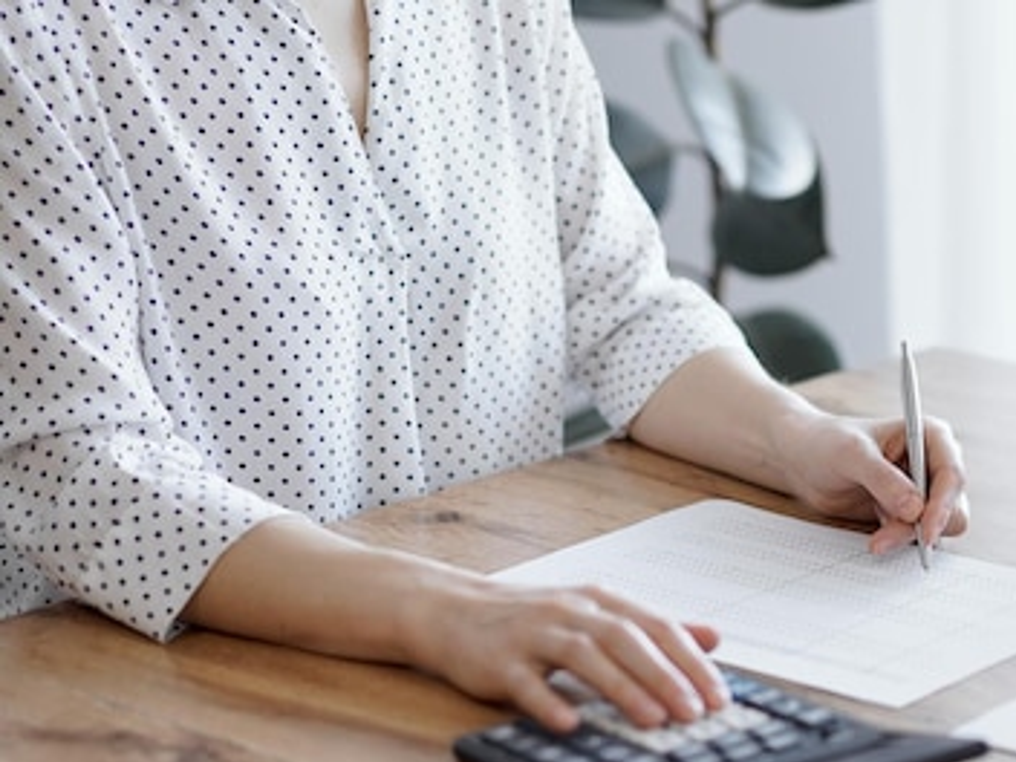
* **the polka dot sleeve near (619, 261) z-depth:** 2.23 metres.
